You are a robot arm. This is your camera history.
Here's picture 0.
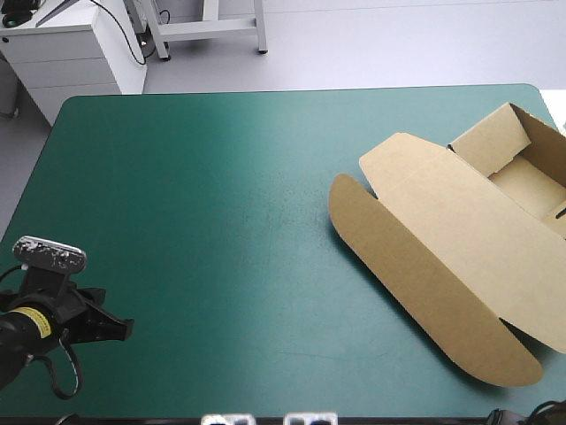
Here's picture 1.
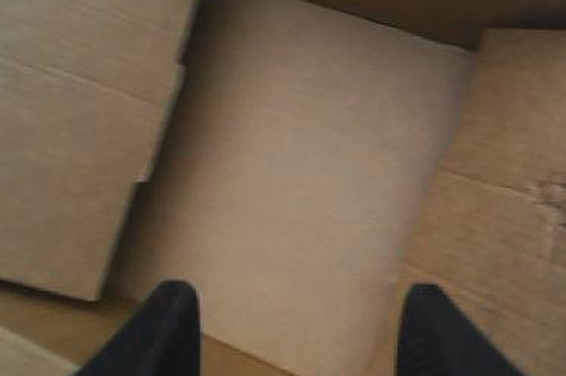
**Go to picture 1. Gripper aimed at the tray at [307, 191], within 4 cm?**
No.

